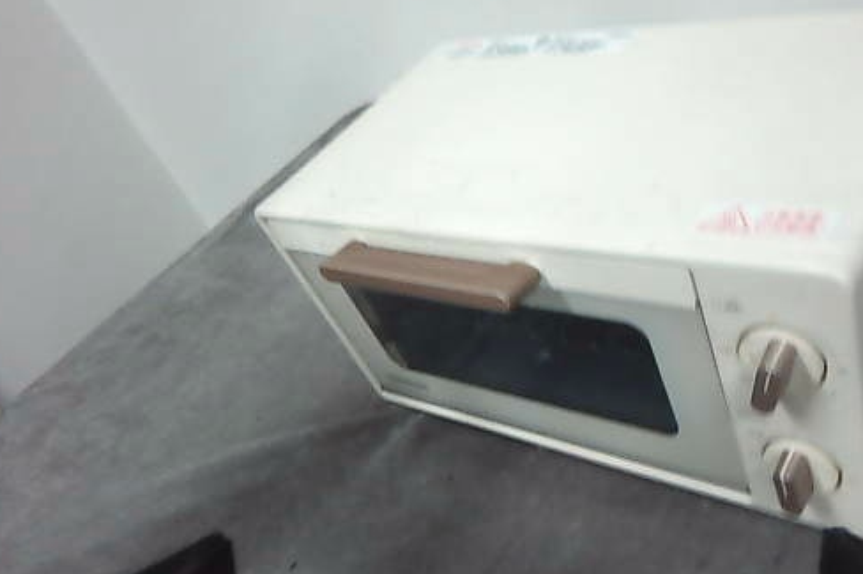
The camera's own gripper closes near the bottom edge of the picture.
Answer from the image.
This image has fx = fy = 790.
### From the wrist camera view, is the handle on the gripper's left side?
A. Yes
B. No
A

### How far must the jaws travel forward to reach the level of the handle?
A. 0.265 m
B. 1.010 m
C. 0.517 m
A

